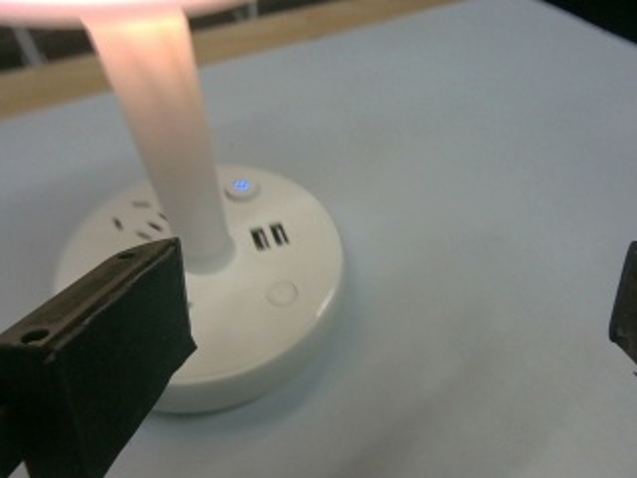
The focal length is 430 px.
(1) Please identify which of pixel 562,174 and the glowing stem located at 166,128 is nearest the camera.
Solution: the glowing stem located at 166,128
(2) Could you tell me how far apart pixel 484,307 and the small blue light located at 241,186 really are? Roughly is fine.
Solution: roughly 0.13 m
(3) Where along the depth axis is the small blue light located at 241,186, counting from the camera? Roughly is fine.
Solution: roughly 0.21 m
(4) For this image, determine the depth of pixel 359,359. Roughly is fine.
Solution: roughly 0.19 m
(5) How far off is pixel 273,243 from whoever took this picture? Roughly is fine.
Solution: roughly 0.19 m
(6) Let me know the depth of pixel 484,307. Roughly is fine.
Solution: roughly 0.20 m
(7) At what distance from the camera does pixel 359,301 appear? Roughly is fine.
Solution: roughly 0.21 m
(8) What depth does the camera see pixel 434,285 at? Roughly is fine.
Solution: roughly 0.21 m
